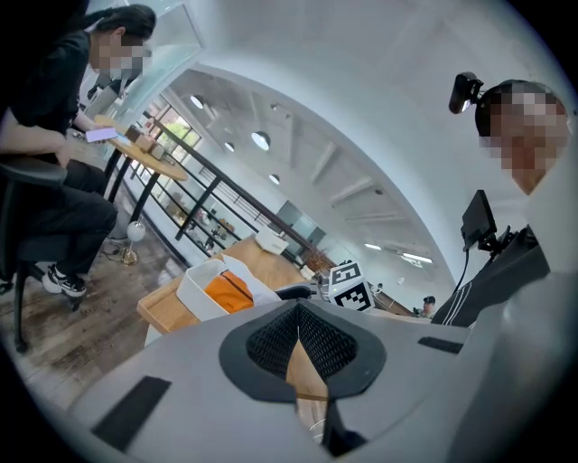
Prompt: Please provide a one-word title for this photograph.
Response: Workspace

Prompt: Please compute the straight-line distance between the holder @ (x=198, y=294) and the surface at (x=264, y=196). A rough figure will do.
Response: 25 ft

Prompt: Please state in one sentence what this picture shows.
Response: The picture shows a tilted wide-angle view past a dark, textured gripper toward a wooden table holding a white container with an orange item, with two people nearby.

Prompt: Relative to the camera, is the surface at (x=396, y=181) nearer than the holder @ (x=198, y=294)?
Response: nope

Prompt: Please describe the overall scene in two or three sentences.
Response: The scene is a bright indoor space with a white ceiling, a wooden floor and a dark railing, seen at a tilt through a wide-angle lens. A person in dark clothing is seated on the left near a wooden table, while another person wearing a head-mounted device is on the right. In the foreground, a gripper with dark textured fingers extends toward a wooden surface, near a cube bearing black-and-white markers.

